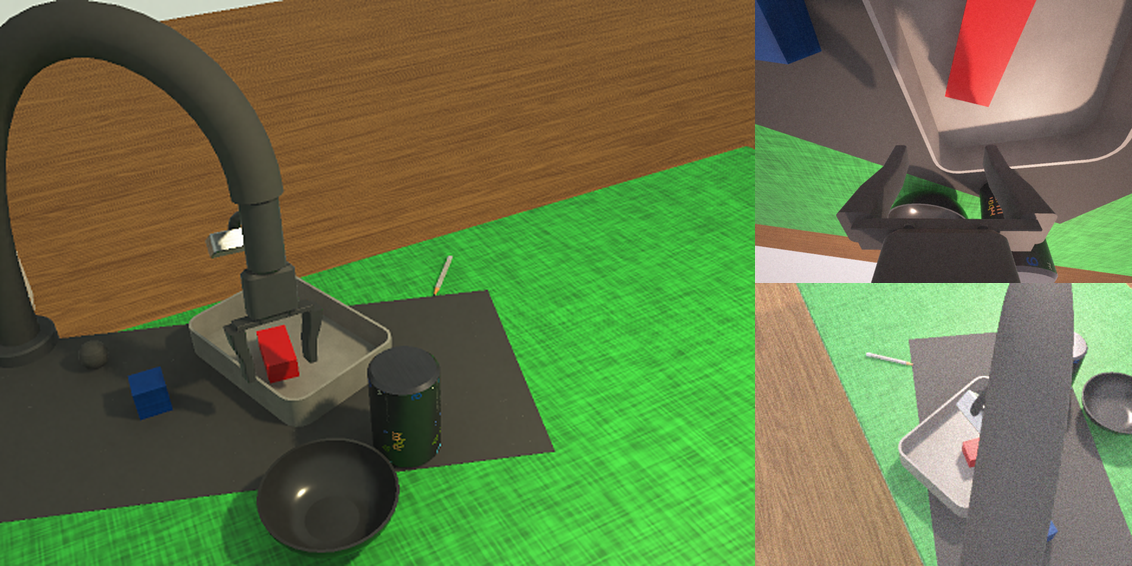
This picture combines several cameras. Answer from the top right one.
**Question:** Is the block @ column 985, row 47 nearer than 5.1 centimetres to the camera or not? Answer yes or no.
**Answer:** No

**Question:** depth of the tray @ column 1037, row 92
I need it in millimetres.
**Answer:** 152 millimetres

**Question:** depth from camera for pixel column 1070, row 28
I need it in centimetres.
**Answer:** 11.9 centimetres

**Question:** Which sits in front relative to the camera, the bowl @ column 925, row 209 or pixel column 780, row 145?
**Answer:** Pixel column 780, row 145

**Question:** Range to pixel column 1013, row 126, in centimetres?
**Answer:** 17.8 centimetres

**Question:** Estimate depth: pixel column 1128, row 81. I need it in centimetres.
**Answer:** 12.3 centimetres

